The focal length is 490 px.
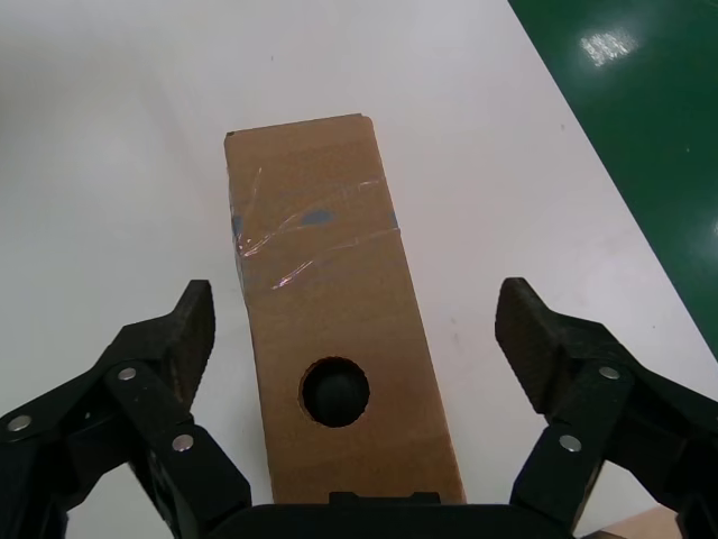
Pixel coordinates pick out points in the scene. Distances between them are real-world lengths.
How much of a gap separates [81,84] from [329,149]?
40.7cm

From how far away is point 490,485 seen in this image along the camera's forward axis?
364mm

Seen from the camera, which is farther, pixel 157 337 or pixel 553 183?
pixel 553 183

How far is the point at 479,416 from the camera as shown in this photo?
381 mm

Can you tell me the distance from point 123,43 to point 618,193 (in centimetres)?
49.2

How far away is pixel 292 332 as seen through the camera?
0.145m

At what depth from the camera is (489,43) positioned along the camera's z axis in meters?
0.499

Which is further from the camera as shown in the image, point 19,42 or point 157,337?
point 19,42

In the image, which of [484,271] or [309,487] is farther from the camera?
[484,271]

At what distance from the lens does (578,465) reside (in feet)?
0.265

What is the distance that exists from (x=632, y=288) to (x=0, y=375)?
1.699 feet

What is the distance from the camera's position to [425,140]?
18.03 inches

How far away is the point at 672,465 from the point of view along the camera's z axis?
10.0cm

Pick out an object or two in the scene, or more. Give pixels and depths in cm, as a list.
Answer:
- box (319, 247): 15.4 cm

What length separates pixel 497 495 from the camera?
1.187ft

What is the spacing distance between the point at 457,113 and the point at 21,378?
437 mm

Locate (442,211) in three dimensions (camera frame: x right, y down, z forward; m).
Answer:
(0.072, -0.051, 0.437)

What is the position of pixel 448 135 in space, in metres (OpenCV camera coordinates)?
(0.082, -0.125, 0.462)
